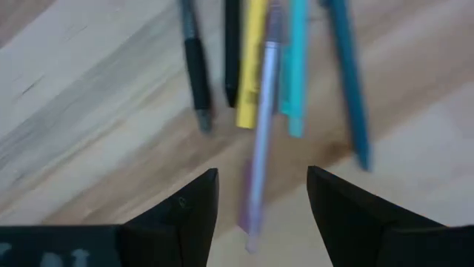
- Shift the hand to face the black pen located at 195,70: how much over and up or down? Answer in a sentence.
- Adjust 3.5 centimeters left and 4.3 centimeters up.
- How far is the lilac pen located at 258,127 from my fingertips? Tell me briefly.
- Estimated at 4.0 centimeters.
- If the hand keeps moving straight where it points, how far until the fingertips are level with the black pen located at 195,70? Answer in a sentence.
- The black pen located at 195,70 is 4.6 centimeters ahead.
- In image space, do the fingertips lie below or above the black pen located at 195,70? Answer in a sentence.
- The fingertips appear below the black pen located at 195,70 in the picture.
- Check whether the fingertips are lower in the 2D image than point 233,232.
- No.
